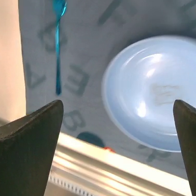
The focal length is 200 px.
**Question:** How far should the hand move laterally to line up with the plate located at (174,91)?
**Answer:** Right: 8.4 cm.

**Question:** Forward gap along the approach axis between gripper tips and the plate located at (174,91)?
**Answer:** 9.9 cm.

